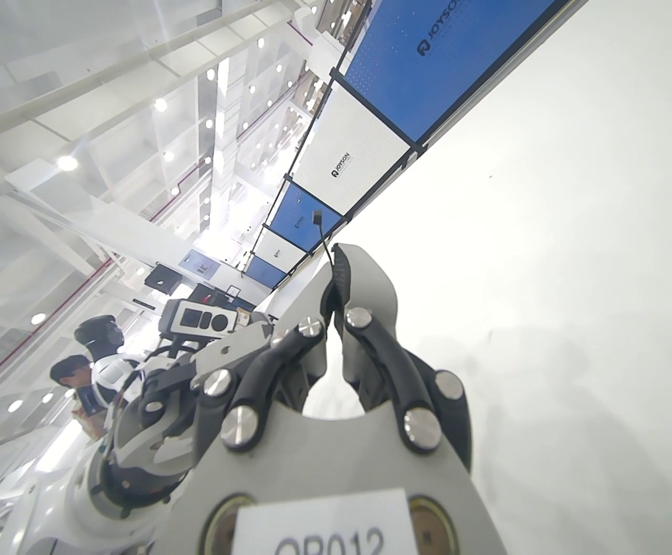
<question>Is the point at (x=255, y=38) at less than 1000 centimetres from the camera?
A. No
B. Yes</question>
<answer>B</answer>
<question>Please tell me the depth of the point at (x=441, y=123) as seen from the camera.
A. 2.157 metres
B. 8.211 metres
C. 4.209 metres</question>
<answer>A</answer>
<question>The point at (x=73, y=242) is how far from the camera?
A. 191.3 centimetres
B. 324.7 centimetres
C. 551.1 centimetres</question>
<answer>C</answer>
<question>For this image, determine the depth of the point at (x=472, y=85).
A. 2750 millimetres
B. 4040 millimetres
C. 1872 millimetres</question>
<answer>C</answer>
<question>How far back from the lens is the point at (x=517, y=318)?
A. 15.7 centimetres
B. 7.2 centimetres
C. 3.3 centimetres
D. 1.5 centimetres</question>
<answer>A</answer>
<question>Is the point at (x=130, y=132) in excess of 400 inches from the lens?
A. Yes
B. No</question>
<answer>B</answer>
